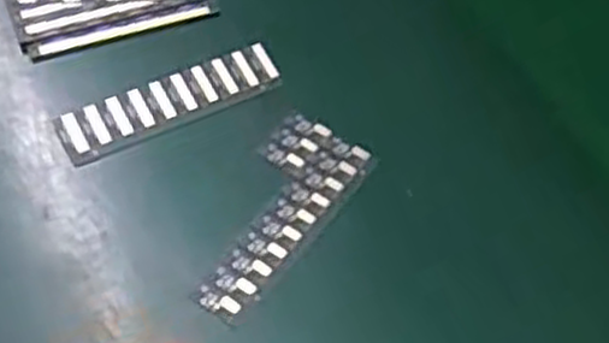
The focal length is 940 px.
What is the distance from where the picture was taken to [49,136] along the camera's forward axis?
1.298 ft

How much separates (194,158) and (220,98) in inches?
1.44

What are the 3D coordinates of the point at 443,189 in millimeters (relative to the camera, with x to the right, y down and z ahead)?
(60, 8, 406)

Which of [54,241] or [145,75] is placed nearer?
[54,241]

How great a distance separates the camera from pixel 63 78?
0.42 meters

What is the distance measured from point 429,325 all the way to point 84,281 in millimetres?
136

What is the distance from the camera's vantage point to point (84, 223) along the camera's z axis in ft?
1.23

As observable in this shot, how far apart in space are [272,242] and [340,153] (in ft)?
0.18

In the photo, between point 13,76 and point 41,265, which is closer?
point 41,265

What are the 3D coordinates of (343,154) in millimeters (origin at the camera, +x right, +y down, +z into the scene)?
(17, -7, 403)

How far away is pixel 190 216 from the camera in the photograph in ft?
1.24

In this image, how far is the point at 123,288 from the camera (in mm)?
362

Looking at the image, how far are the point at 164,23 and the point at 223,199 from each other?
102 millimetres

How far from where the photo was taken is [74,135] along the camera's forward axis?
39.7 cm

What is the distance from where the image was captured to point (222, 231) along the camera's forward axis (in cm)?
37.5

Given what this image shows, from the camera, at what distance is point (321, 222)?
384mm

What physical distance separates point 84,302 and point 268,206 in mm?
83

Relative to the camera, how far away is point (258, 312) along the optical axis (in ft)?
1.18

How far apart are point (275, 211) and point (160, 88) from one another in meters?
0.08

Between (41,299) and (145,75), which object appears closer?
(41,299)

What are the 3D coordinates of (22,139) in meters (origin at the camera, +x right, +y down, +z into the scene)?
(-0.119, -0.014, 0.395)
